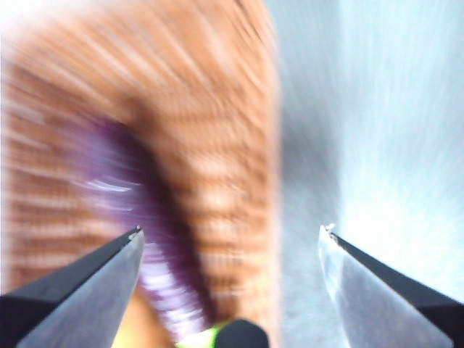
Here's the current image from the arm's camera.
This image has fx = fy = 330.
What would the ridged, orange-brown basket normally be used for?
It is normally used for holding or serving things such as food.
Robot, is the eggplant at <138, 218> under 140 mm from your finger tips? Yes or no?
Yes
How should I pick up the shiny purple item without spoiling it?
Grip it gently around its middle so that its smooth surface isn't bruised or dented.
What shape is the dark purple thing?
It is long and slender, like a stretched-out cylinder.
